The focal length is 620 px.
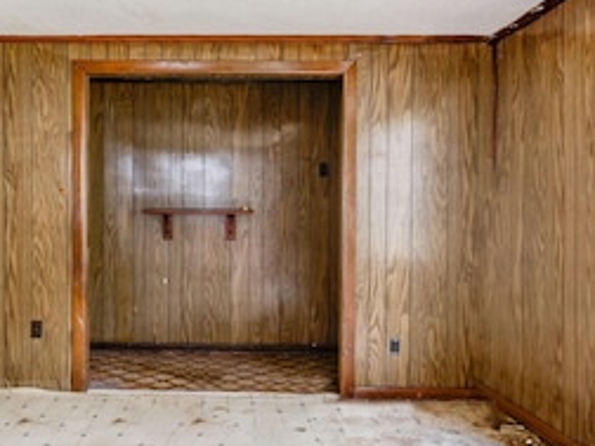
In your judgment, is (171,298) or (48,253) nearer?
(48,253)

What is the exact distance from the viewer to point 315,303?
19.1 ft

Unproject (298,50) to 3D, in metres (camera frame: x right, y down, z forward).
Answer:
(-0.03, -1.16, 4.24)

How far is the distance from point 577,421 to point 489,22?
2328mm

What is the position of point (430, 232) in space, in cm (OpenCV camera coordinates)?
(85, 6, 437)

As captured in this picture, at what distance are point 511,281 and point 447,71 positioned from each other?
1.44m

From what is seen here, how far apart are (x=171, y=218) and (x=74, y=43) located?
2008 mm

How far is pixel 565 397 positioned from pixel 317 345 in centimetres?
266

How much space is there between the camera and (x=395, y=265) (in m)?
4.34

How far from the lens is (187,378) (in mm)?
4662

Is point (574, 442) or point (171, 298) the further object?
point (171, 298)

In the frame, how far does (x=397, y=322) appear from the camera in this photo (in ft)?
14.2

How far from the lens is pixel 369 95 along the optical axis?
169 inches

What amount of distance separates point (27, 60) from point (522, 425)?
389 centimetres

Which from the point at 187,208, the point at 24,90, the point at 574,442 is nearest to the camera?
the point at 574,442

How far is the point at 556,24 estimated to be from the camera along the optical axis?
11.9 ft

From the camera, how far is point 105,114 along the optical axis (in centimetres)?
560

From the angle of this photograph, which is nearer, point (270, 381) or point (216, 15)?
point (216, 15)

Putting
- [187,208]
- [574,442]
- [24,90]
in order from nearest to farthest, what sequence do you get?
1. [574,442]
2. [24,90]
3. [187,208]

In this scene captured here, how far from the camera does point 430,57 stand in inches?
171

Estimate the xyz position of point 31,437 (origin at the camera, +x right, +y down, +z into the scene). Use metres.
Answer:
(-1.48, 1.19, 3.28)

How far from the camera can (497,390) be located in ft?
13.7

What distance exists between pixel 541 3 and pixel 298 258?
116 inches
